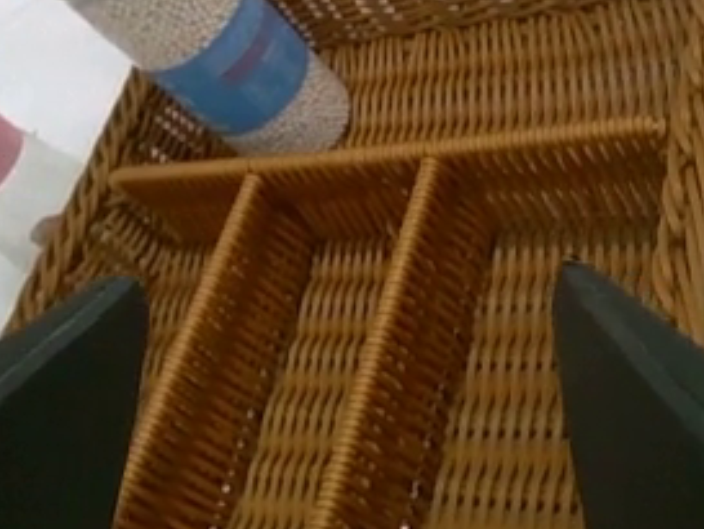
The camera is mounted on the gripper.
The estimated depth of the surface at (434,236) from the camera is 13.7 inches.
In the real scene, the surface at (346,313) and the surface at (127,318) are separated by 10.4 inches, point to point.
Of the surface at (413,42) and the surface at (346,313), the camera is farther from the surface at (413,42).
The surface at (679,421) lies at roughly 3.5 inches from the camera.
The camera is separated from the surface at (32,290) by 17.2 inches.
